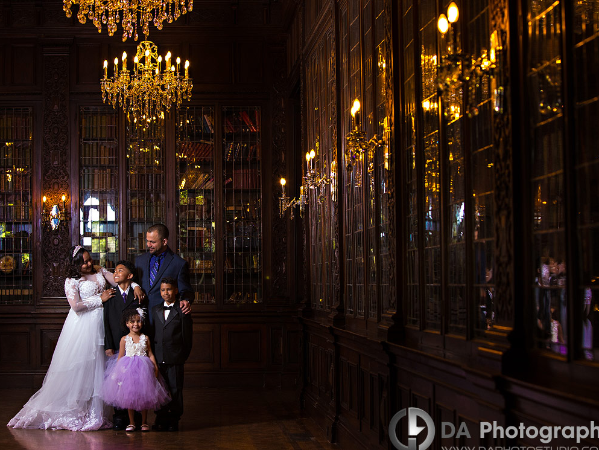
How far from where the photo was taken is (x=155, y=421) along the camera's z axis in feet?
24.8

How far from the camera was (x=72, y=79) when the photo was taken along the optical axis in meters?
11.3

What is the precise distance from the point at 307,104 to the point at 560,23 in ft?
21.5

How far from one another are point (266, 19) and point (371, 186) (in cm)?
616

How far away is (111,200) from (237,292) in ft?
7.65

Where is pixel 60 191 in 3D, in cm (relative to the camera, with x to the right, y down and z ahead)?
(-353, -50, 1111)

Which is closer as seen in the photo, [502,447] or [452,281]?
[502,447]

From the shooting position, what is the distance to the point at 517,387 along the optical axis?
123 inches

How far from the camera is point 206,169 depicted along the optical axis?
1144cm

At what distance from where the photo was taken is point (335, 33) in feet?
24.6

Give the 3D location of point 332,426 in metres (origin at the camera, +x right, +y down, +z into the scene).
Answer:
(0.30, 1.87, 7.08)

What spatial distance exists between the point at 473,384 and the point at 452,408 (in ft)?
1.48

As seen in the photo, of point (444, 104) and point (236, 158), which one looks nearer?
point (444, 104)

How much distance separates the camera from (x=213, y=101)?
1147 centimetres

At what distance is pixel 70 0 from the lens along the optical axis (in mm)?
7627

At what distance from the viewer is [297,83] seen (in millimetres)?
10821

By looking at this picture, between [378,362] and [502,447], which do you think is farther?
[378,362]

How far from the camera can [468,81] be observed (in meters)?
3.58

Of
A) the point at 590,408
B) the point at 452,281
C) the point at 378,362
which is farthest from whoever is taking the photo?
the point at 378,362

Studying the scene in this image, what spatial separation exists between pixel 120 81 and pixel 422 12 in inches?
196

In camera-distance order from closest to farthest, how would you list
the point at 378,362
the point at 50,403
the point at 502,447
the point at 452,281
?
the point at 502,447 → the point at 452,281 → the point at 378,362 → the point at 50,403

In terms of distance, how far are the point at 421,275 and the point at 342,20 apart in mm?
3438

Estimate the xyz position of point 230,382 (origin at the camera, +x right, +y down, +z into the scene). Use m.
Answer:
(-1.01, 2.29, 11.05)
